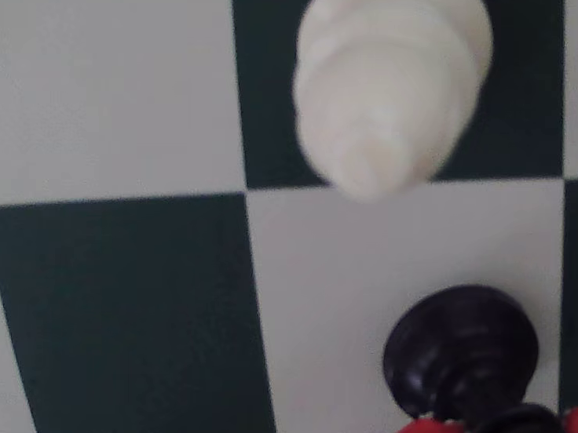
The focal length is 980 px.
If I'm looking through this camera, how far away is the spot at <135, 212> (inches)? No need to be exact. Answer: 5 inches
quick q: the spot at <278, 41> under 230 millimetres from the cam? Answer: yes
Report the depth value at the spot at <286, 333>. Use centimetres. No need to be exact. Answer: 12 centimetres
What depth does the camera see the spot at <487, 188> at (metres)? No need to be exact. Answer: 0.11 metres
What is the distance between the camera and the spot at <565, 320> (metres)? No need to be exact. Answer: 0.12 metres
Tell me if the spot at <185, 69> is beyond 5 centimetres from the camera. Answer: yes
